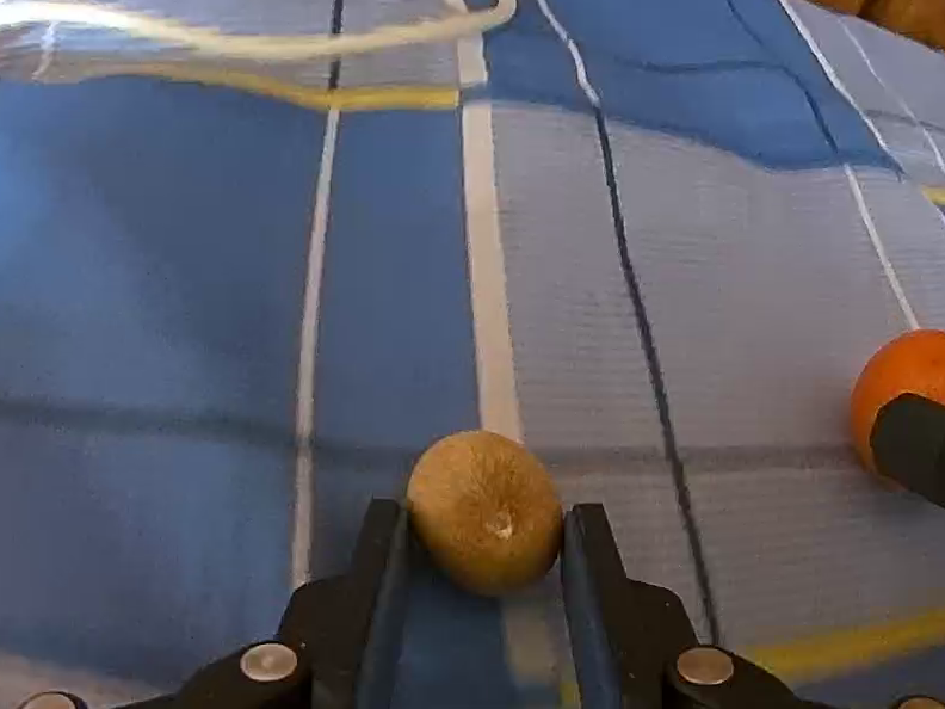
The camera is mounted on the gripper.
### If the orange @ 924,363 tows the kiwi @ 485,512 behind it, which way is the pair heading in the image, right or left?
right

### Which direction, right or left, must x grow across the image so that the kiwi @ 485,512 gets a smaller x than the orange @ 924,363?
right

### If you swept your eyes up from the bottom edge of the picture, which of the kiwi @ 485,512 or the orange @ 924,363 would you come to first?
the kiwi

